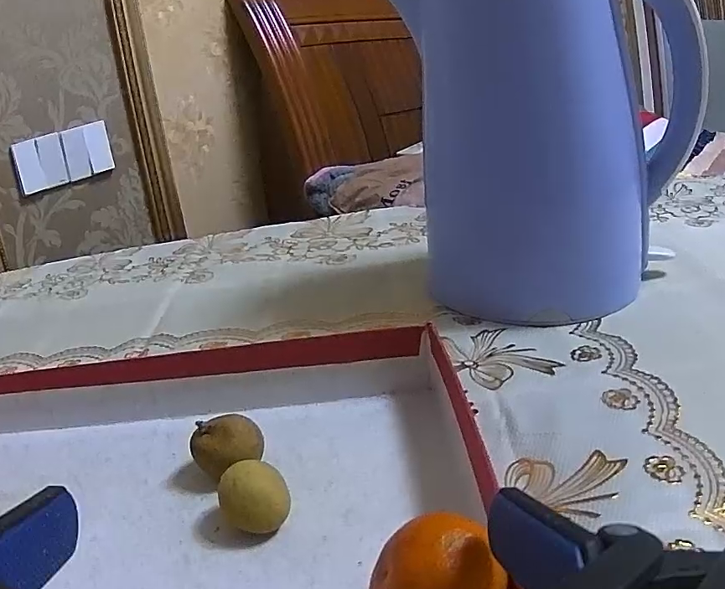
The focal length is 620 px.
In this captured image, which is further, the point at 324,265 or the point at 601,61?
the point at 324,265

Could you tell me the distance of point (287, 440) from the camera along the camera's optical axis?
0.916 feet

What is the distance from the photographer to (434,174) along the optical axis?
15.75 inches

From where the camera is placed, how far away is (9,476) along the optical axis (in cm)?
26.8

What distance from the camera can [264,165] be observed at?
4.282 ft

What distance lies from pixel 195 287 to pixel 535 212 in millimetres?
284

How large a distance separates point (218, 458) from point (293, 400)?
2.62 inches

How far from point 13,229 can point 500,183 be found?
0.859 m

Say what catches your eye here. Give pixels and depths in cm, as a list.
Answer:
- blue kettle (535, 144): 34.5 cm

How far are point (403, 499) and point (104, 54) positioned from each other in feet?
3.340

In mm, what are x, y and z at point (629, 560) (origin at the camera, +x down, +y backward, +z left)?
(37, -78, -40)

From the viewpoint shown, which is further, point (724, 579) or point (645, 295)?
point (645, 295)

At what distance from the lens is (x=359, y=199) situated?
1117 mm

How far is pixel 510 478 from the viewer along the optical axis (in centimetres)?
24.0

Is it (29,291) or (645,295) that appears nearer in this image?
(645,295)

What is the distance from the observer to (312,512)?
0.232 m

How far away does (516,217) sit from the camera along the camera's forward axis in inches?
14.14

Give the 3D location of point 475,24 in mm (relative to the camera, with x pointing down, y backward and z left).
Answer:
(-156, -335, -68)
